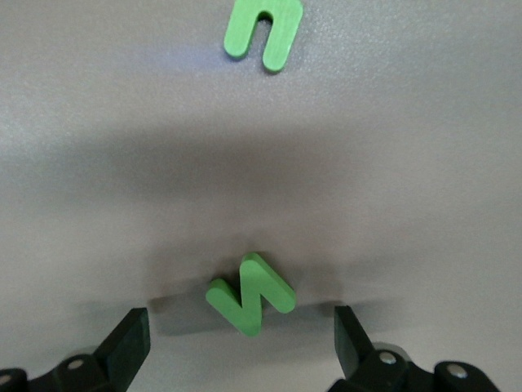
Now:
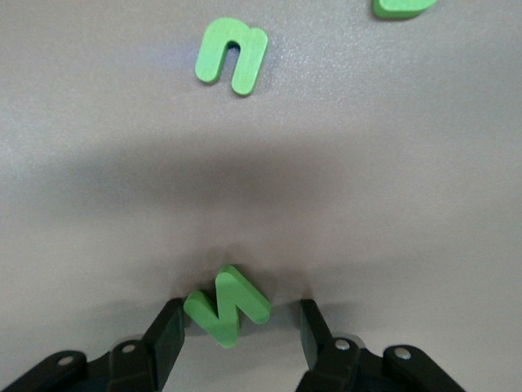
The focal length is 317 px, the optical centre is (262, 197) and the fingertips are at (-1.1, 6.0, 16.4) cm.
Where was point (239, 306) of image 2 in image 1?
[264, 295]
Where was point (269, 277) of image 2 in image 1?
[295, 265]
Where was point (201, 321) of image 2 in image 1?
[223, 310]
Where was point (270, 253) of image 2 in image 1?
[296, 240]
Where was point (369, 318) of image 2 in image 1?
[397, 314]
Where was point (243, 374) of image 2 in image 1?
[264, 363]
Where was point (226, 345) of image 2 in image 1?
[248, 335]
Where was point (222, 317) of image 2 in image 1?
[245, 306]
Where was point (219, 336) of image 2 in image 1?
[242, 325]
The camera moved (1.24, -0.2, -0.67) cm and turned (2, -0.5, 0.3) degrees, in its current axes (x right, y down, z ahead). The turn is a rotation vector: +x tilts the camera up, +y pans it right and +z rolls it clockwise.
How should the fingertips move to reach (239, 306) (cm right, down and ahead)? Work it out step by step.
Match in image 1: (264, 295)
Lens distortion: small
Corrected for the turn = (264, 295) rotated by (-2, 0.5, -0.3) degrees = (267, 307)
Disparity in x = 267 - 239 = 28 px
Pixels from centre = 267 - 262 = 5 px
Depth = (focal length * move right - pixels from centre * move ahead) / disparity = (317 * 1.24 - 5 * (-0.67)) / 28 = (393.08 - (-3.35)) / 28 = 396.43 / 28 = 14.2 cm
Right of the camera = (x - centre x) * depth / focal length = (239 - 262) * 14.2 / 317 = -1.0 cm
Down from the camera = (y - centre y) * depth / focal length = (306 - 197) * 14.2 / 317 = 4.9 cm
Offset = (right, down, depth) - fingertips = (-1.0, 4.9, 14.2) - (-1.1, 6.0, 16.4) = (0.1, -1.1, -2.2) cm
Would the fingertips close on that exact spot? maybe
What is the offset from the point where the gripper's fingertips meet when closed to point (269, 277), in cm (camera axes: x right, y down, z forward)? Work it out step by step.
Match in image 1: (295, 265)
Lens distortion: small
Corrected for the turn = (295, 265) rotated by (-2, 0.5, -0.3) degrees = (298, 277)
Disparity in x = 298 - 269 = 29 px
Pixels from centre = 298 - 262 = 36 px
Depth = (focal length * move right - pixels from centre * move ahead) / disparity = (317 * 1.24 - 36 * (-0.67)) / 29 = (393.08 - (-24.12)) / 29 = 417.2 / 29 = 14.4 cm
Right of the camera = (x - centre x) * depth / focal length = (269 - 262) * 14.4 / 317 = 0.3 cm
Down from the camera = (y - centre y) * depth / focal length = (277 - 197) * 14.4 / 317 = 3.6 cm
Offset = (right, down, depth) - fingertips = (0.3, 3.6, 14.4) - (-1.1, 6.0, 16.4) = (1.4, -2.4, -2.0) cm
Would the fingertips close on that exact spot? no
